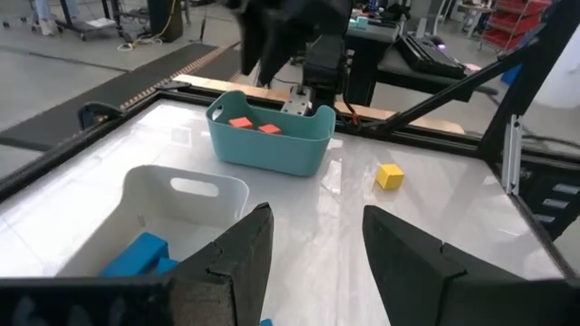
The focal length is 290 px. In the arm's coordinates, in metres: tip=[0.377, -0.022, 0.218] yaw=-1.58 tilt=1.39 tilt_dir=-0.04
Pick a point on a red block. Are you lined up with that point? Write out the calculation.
Red block: at (240, 122)
Spot straight below the gripper: below the image
Gap right in the image ≈ -0.082 m
Gap up in the image ≈ 0.385 m
Image right, in the arm's axes = (cos(yaw), sin(yaw)) = (cos(-1.58), sin(-1.58)) = (-0.009, -1.000)
Image up, in the arm's axes = (-sin(yaw), cos(yaw)) = (1.000, -0.009)
Move = gap right * image right + gap up * image up = -0.082 * (-0.009, -1.000) + 0.385 * (1.000, -0.009) = (0.386, 0.079) m
New position = tip + move = (0.377, -0.022) + (0.386, 0.079) = (0.763, 0.057) m
Distance to move = sqrt(0.386^2 + 0.079^2) = 0.394 m
Lined up (within 0.02 m)? 0.394 >= 0.02, so no
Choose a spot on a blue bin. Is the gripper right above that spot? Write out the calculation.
Blue bin: at (288, 153)
Spot straight below the gripper: below the image
Gap right in the image ≈ 0.004 m
Gap up in the image ≈ 0.326 m
Image right, in the arm's axes = (cos(yaw), sin(yaw)) = (cos(-1.58), sin(-1.58)) = (-0.009, -1.000)
Image up, in the arm's axes = (-sin(yaw), cos(yaw)) = (1.000, -0.009)
Move = gap right * image right + gap up * image up = 0.004 * (-0.009, -1.000) + 0.326 * (1.000, -0.009) = (0.326, -0.007) m
New position = tip + move = (0.377, -0.022) + (0.326, -0.007) = (0.703, -0.029) m
Distance to move = sqrt(0.326^2 + (-0.007)^2) = 0.326 m
Lined up (within 0.02 m)? 0.326 >= 0.02, so no
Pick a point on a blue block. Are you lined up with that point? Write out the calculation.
Blue block: at (148, 249)
Spot straight below the gripper: below the image
Gap right in the image ≈ -0.137 m
Gap up in the image ≈ 0.135 m
Image right, in the arm's axes = (cos(yaw), sin(yaw)) = (cos(-1.58), sin(-1.58)) = (-0.009, -1.000)
Image up, in the arm's axes = (-sin(yaw), cos(yaw)) = (1.000, -0.009)
Move = gap right * image right + gap up * image up = -0.137 * (-0.009, -1.000) + 0.135 * (1.000, -0.009) = (0.136, 0.136) m
New position = tip + move = (0.377, -0.022) + (0.136, 0.136) = (0.513, 0.114) m
Distance to move = sqrt(0.136^2 + 0.136^2) = 0.192 m
Lined up (within 0.02 m)? 0.192 >= 0.02, so no
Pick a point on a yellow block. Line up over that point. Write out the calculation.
Yellow block: at (390, 173)
Spot straight below the gripper: below the image
Gap right in the image ≈ 0.177 m
Gap up in the image ≈ 0.332 m
Image right, in the arm's axes = (cos(yaw), sin(yaw)) = (cos(-1.58), sin(-1.58)) = (-0.009, -1.000)
Image up, in the arm's axes = (-sin(yaw), cos(yaw)) = (1.000, -0.009)
Move = gap right * image right + gap up * image up = 0.177 * (-0.009, -1.000) + 0.332 * (1.000, -0.009) = (0.330, -0.180) m
New position = tip + move = (0.377, -0.022) + (0.330, -0.180) = (0.707, -0.202) m
Distance to move = sqrt(0.330^2 + (-0.180)^2) = 0.376 m
Lined up already (within 0.02 m)? 0.376 >= 0.02, so no
